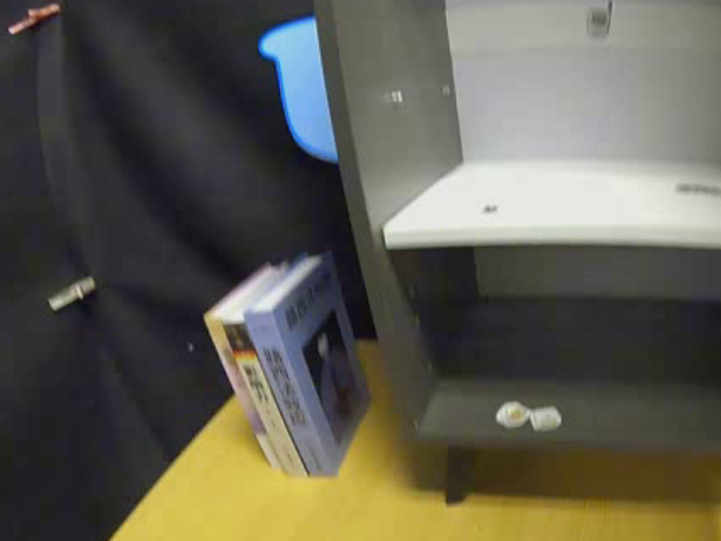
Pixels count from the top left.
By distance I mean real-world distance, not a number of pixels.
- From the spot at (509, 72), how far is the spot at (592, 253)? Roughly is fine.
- Around 27 cm, point to point.
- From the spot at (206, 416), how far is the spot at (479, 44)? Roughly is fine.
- Around 87 cm, point to point.
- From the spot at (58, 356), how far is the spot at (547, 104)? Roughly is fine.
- Around 89 cm, point to point.
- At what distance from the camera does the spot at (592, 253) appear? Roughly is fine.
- The depth is 63 cm.
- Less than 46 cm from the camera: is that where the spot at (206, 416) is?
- No.
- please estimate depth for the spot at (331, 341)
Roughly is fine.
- 65 cm or so.
